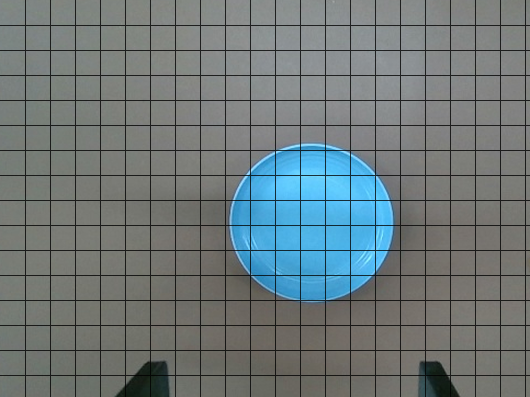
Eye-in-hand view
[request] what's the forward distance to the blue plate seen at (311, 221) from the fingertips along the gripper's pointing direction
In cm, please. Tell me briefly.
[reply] Looks like 37.2 cm.
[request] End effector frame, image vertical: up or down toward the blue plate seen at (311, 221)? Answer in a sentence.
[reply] Shift up.
